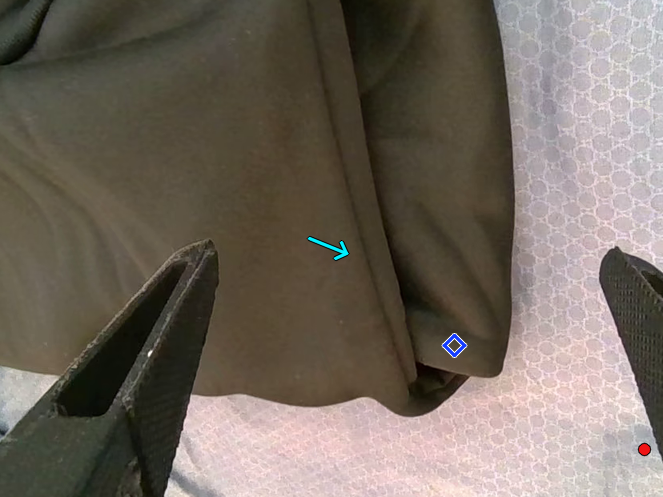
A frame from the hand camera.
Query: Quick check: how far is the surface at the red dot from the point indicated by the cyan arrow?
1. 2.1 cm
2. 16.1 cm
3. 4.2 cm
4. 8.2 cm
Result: 2.
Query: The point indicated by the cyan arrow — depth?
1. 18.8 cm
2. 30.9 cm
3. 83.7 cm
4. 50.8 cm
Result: 1.
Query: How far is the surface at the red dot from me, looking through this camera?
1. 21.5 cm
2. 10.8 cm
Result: 1.
